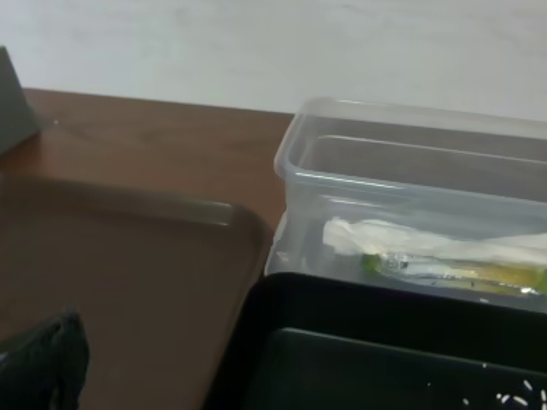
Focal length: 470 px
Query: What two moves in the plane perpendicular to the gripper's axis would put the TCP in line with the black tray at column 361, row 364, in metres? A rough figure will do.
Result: Move 0.03m right and 0.15m down.
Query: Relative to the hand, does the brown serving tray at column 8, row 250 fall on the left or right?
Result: Left, no doubt.
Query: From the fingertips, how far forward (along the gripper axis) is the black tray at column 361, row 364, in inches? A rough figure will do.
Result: 6in more.
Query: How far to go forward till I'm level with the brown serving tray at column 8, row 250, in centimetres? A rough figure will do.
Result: Looks like 23cm.
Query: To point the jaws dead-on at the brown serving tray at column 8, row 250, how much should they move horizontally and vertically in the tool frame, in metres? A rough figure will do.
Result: You'd move 0.23m left and 0.12m down.
